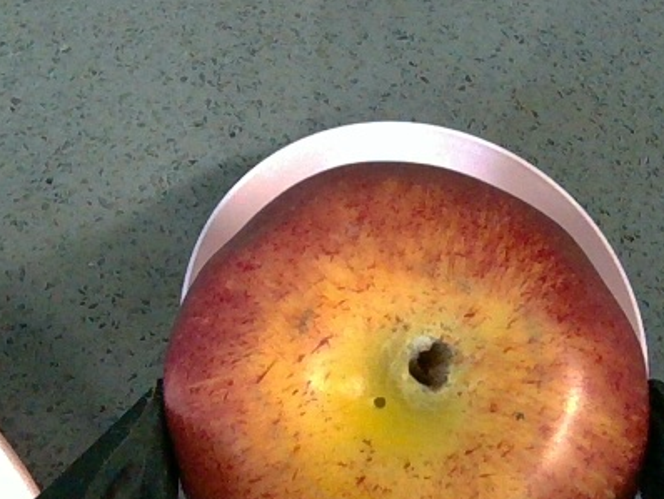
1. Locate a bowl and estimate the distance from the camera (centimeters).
column 394, row 137, 20 cm
